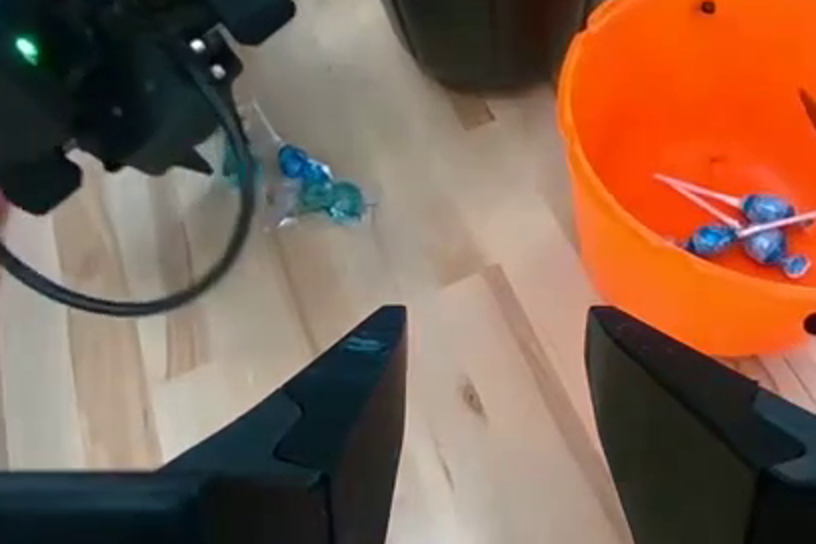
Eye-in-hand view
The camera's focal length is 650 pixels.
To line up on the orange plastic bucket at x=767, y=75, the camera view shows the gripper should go up.
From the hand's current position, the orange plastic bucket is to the right.
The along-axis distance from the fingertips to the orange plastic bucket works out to 265 millimetres.
